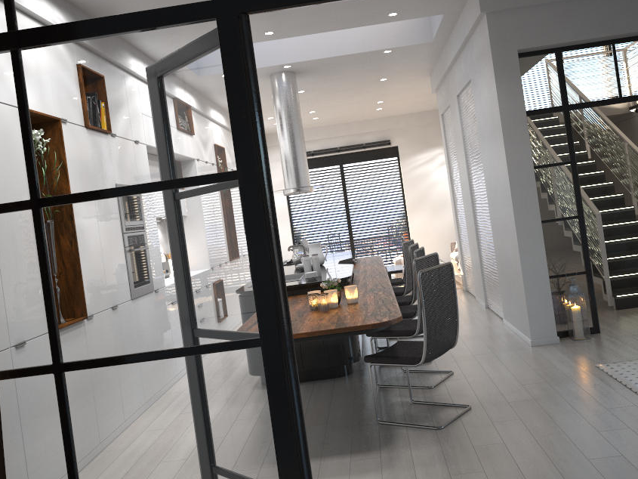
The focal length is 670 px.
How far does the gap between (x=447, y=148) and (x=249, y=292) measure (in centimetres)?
845

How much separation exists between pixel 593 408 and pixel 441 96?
20.7ft

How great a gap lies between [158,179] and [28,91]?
0.49 m

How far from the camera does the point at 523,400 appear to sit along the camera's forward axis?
463 cm

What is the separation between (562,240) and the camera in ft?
20.5

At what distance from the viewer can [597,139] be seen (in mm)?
9555

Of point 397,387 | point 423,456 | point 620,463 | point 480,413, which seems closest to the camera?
point 620,463

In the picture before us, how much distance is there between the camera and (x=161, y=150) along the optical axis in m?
2.05

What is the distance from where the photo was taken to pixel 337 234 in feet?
49.1

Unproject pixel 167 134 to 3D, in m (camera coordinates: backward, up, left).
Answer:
(-2.05, 0.32, 0.47)

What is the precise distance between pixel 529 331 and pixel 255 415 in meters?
4.61

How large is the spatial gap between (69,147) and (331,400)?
3.71 m

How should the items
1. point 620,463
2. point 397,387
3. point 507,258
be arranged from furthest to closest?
point 507,258 > point 397,387 > point 620,463

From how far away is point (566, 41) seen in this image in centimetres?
598

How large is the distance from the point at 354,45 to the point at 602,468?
19.5 feet

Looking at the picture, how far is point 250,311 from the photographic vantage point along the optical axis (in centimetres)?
206

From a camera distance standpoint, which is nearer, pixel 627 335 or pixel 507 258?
pixel 627 335

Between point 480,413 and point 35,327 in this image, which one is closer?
point 35,327

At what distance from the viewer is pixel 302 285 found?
19.1ft

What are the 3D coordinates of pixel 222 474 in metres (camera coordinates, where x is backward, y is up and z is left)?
(-2.09, -0.72, 0.30)

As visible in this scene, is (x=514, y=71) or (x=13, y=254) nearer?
(x=13, y=254)

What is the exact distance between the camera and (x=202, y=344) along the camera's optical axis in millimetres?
2073

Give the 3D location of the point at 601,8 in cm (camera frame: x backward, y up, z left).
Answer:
(-595, 209, -256)
